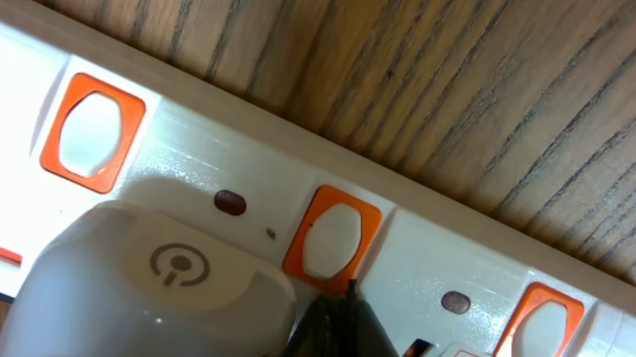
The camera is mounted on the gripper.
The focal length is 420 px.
Query: Say which is nearer to the lens: the spot at [77, 268] or the spot at [197, 96].
Result: spot at [77, 268]
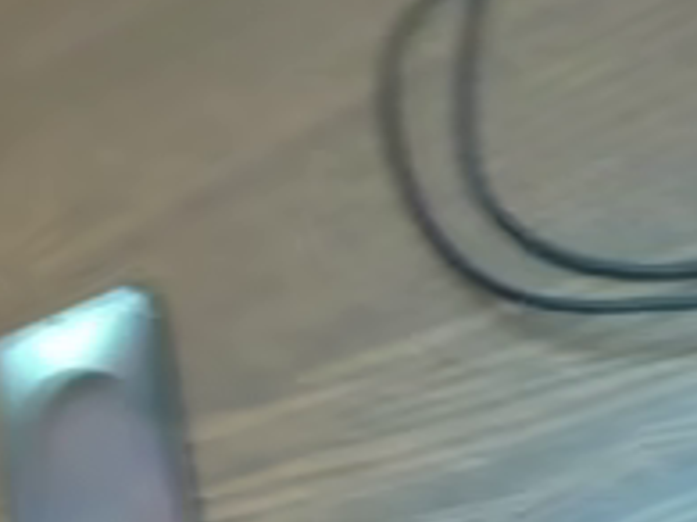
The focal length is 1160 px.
Query: Say which is nearer to the lens: the spot at [198, 91] or the spot at [437, 502].
Result: spot at [437, 502]
